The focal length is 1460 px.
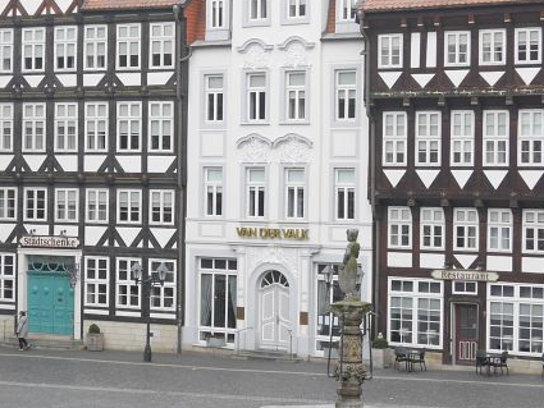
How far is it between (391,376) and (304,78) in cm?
1068

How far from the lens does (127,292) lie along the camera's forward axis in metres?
51.9

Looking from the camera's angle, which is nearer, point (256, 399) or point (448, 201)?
point (256, 399)

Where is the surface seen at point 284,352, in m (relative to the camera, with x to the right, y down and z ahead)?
(0.43, 5.01, 49.33)

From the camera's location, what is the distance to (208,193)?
50616 mm

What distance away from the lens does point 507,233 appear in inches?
1801

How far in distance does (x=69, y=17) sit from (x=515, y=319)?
19.3 m

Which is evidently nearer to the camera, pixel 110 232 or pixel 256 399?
pixel 256 399

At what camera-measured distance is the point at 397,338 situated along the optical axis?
1868 inches

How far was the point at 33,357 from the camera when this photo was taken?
49.7m

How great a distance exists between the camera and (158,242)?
168 ft

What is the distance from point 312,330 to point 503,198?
804cm

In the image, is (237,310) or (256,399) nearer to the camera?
(256,399)

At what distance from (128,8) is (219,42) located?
3.74 meters

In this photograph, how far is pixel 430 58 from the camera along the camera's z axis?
151ft

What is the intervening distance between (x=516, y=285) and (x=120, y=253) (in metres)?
14.4

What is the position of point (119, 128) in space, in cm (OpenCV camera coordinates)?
(-544, -270, 5179)

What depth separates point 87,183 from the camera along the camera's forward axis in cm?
5237

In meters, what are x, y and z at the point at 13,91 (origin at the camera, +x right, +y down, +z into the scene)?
(-9.57, -4.17, 53.42)

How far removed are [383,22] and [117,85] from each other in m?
10.5

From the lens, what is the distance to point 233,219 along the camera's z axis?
50091 millimetres
